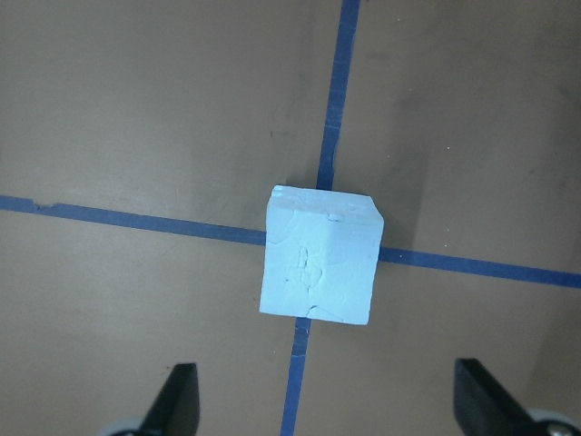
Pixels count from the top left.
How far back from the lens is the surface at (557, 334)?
It's 11 inches away.
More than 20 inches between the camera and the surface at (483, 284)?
Nope
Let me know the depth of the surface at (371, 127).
The depth is 10 inches.
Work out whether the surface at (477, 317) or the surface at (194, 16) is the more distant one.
The surface at (477, 317) is further away.
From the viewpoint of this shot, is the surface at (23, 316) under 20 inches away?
Yep
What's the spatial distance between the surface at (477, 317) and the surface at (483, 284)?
That's roughly 1 inch.
